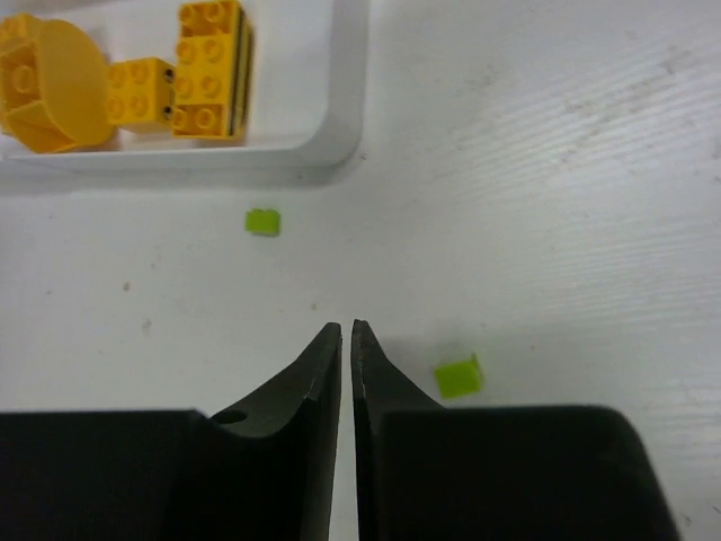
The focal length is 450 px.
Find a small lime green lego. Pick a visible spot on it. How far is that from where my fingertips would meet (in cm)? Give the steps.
Where the fingertips would meet: at (347, 331), depth ≈ 14.9 cm
Small lime green lego: at (462, 378), depth ≈ 17.4 cm
Ahead = object depth - fingertip depth = 17.4 - 14.9 = 2.5 cm
Right of the fingertips ≈ 4.4 cm
Down from the fingertips ≈ 2.2 cm
Straight-line distance = √(ahead² + right² + down²) = √(2.5² + 4.4² + 2.2²) = 5.5 cm
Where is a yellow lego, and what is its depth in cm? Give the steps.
Position in the image: (139, 83)
Edges: (139, 132), (141, 59)
Apparent span = √((141 - 139)² + (132 - 59)²) = 73 px
True span ≈ 3.6 cm
Distance = focal length · true span / apparent span = 450 · 3.6 / 73 = 22.2 cm
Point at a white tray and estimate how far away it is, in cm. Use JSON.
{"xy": [309, 76], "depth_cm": 20.8}
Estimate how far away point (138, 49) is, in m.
0.245
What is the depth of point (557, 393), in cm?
17.6
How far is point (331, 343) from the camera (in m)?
0.121
